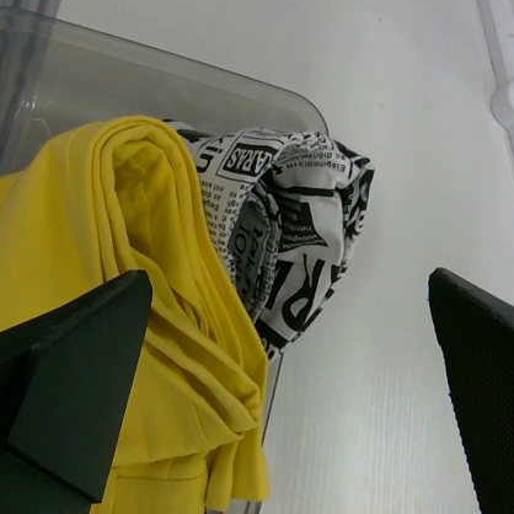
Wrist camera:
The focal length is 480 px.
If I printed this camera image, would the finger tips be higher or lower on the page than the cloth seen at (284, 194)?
Lower.
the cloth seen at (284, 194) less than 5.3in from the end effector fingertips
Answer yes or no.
No.
